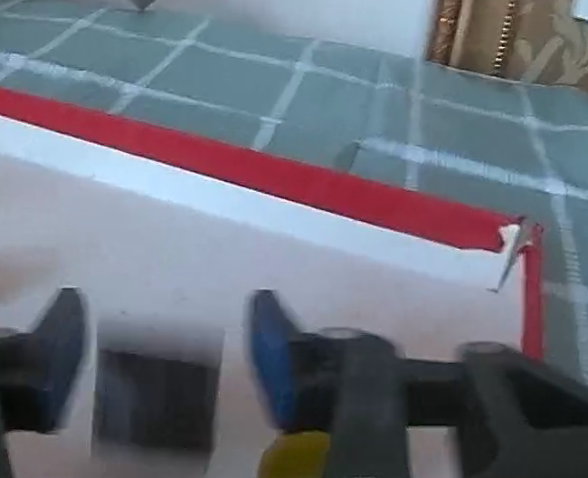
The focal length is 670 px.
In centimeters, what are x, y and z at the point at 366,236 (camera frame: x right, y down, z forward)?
(3.2, -0.1, 29.6)

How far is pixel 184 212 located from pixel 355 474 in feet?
0.81

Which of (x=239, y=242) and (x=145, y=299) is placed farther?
(x=239, y=242)

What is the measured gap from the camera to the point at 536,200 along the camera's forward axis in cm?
38.0

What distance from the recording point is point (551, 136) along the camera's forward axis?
1.522 ft

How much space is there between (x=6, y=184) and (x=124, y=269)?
0.280 ft

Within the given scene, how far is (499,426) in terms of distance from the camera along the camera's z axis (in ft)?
0.24

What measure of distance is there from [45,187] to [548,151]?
326 mm

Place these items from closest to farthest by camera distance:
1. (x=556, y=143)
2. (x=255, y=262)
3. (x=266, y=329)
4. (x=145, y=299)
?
1. (x=266, y=329)
2. (x=145, y=299)
3. (x=255, y=262)
4. (x=556, y=143)

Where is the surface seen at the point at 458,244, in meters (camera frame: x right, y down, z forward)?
(0.072, 0.004, 0.289)

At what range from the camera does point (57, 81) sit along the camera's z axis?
408 mm

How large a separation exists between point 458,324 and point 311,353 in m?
0.18

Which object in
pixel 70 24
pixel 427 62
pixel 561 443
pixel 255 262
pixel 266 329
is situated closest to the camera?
pixel 561 443

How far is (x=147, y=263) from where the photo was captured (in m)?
0.27

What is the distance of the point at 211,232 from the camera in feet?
0.97

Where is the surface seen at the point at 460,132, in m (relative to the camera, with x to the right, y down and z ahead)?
(0.114, -0.068, 0.443)

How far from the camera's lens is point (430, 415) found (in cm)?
9.3

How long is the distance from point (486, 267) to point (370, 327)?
6.3cm

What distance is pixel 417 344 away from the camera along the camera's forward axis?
0.26 metres

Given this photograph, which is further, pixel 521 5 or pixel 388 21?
pixel 388 21

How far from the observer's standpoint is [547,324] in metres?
0.29

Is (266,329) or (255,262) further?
(255,262)

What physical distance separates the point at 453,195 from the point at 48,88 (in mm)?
255
